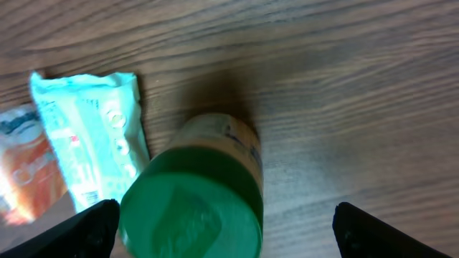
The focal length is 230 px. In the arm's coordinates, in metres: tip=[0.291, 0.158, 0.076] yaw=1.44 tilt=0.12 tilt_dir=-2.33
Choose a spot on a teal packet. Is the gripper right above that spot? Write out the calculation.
Teal packet: pixel (88, 106)
Going straight down, the gripper lands at: (227, 213)
Offset right in the image ~ -0.097 m
Offset up in the image ~ 0.026 m
Image right, in the arm's axes = (cos(yaw), sin(yaw)) = (cos(1.44), sin(1.44)) = (0.130, 0.991)
Image up, in the arm's axes = (-sin(yaw), cos(yaw)) = (-0.991, 0.130)
Move = offset right * image right + offset up * image up = -0.097 * (0.130, 0.991) + 0.026 * (-0.991, 0.130) = (-0.038, -0.093) m
Target = tip + move = (0.291, 0.158) + (-0.038, -0.093) = (0.253, 0.065) m
Length of the move = sqrt((-0.038)**2 + (-0.093)**2) = 0.100 m
Lined up (within 0.02 m)? 0.100 >= 0.02, so no
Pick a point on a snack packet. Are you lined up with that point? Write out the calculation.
Snack packet: pixel (32, 185)
Going straight down, the gripper lands at: (227, 213)
Offset right in the image ~ -0.141 m
Offset up in the image ~ -0.030 m (as if seen from straight overhead; perspective puts the point's pixel above the landing spot)
Image right, in the arm's axes = (cos(yaw), sin(yaw)) = (cos(1.44), sin(1.44)) = (0.130, 0.991)
Image up, in the arm's axes = (-sin(yaw), cos(yaw)) = (-0.991, 0.130)
Move = offset right * image right + offset up * image up = -0.141 * (0.130, 0.991) + (-0.030) * (-0.991, 0.130) = (0.011, -0.144) m
Target = tip + move = (0.291, 0.158) + (0.011, -0.144) = (0.302, 0.014) m
Length of the move = sqrt(0.011**2 + (-0.144)**2) = 0.144 m
Lined up (within 0.02 m)? 0.144 >= 0.02, so no
